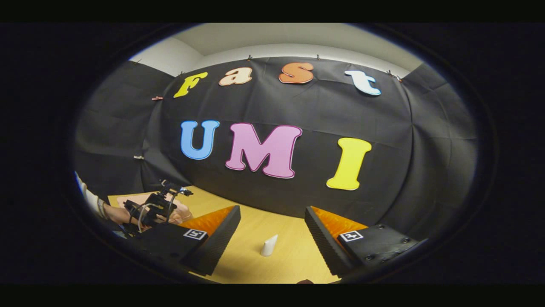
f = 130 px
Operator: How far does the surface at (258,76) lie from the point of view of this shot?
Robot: 0.592m
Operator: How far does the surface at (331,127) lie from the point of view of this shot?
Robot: 0.539m
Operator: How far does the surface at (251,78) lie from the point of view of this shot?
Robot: 0.605m
